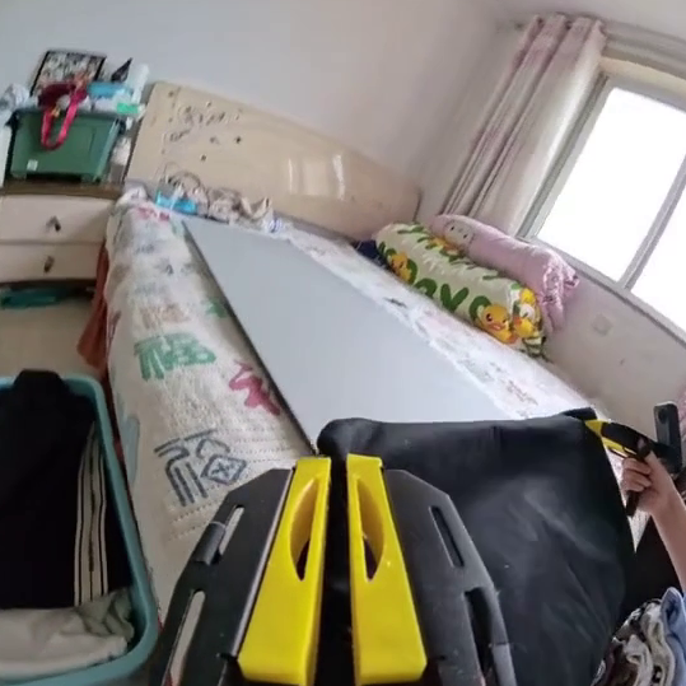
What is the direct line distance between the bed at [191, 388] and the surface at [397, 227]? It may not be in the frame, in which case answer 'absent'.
236.3cm.
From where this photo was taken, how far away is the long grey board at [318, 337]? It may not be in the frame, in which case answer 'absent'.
69.5cm.
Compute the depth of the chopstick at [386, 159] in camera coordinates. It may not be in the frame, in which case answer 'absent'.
absent
